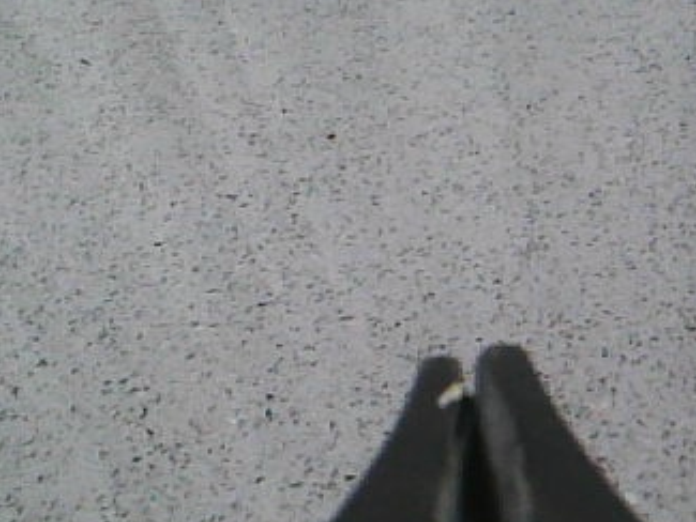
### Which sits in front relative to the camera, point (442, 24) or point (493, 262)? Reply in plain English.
Point (493, 262) is nearer the lens.

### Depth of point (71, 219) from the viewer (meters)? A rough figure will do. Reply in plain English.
The depth is 0.38 m.

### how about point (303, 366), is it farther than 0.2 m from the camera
Yes.

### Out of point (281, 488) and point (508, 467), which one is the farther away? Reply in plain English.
It would be point (281, 488).

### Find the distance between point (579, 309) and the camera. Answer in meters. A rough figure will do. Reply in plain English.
Its depth is about 0.31 m.

